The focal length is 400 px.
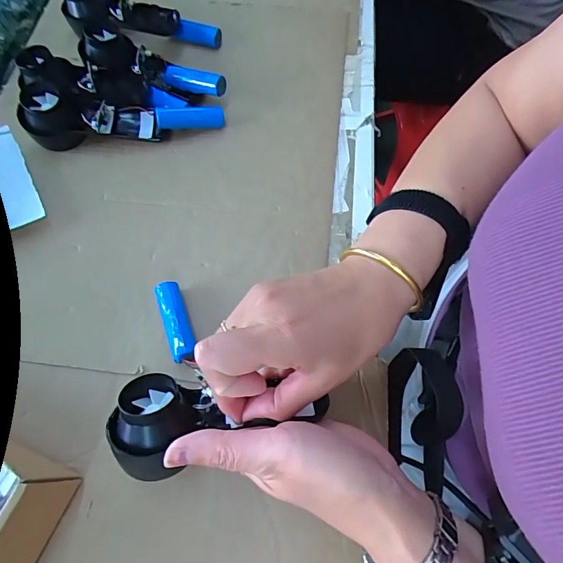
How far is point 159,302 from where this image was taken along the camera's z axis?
35.9 centimetres

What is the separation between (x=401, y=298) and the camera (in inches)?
9.94

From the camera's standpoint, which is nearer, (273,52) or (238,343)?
(238,343)

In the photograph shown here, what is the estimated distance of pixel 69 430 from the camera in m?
0.328

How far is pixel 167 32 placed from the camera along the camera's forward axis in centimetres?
48.9

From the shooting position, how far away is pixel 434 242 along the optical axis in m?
0.267

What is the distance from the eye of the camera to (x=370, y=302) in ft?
0.801

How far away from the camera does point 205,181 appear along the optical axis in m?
0.426

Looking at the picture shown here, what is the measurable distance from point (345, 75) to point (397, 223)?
0.992 ft

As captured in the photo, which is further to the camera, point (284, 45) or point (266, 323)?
point (284, 45)

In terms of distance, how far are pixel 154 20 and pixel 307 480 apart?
0.546 metres

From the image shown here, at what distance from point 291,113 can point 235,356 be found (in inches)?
14.35

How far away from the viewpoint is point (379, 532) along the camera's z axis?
0.686ft

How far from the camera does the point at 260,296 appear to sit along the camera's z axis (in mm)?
234

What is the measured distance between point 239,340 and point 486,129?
0.247m

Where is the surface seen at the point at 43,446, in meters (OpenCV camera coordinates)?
(-0.191, 0.133, 0.322)

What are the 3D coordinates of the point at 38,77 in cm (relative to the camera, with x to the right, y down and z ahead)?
(-25.6, -21.4, 42.0)

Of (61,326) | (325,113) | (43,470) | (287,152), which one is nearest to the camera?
(43,470)

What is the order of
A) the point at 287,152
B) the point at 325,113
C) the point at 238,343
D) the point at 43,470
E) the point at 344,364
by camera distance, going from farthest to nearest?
the point at 325,113, the point at 287,152, the point at 43,470, the point at 344,364, the point at 238,343

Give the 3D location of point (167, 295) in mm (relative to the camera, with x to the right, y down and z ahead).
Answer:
(-102, 12, 355)

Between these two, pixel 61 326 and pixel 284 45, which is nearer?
pixel 61 326

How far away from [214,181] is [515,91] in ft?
0.926

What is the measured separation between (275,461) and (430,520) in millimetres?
94
